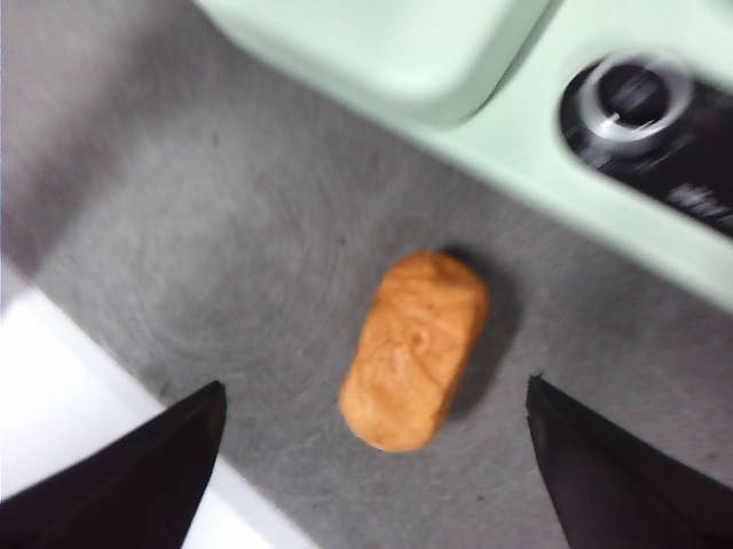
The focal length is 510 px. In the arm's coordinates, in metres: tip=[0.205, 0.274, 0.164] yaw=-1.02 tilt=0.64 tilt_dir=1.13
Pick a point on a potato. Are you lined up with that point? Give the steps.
Potato: at (424, 325)
Going straight down, the gripper lands at: (485, 375)
Gap right in the picture ≈ -0.017 m
Gap up in the picture ≈ 0.022 m
Picture right, in the arm's axes = (cos(yaw), sin(yaw)) = (cos(-1.02), sin(-1.02)) = (0.523, -0.852)
Picture up, in the arm's axes = (-sin(yaw), cos(yaw)) = (0.852, 0.523)
Move = gap right × picture right + gap up × picture up = -0.017 × (0.523, -0.852) + 0.022 × (0.852, 0.523) = (0.010, 0.026) m
Target = tip + move = (0.205, 0.274) + (0.010, 0.026) = (0.215, 0.300) m
Distance to move = √(0.010² + 0.026²) = 0.028 m
Lined up (within 0.02 m)? 0.028 ≥ 0.02, so no
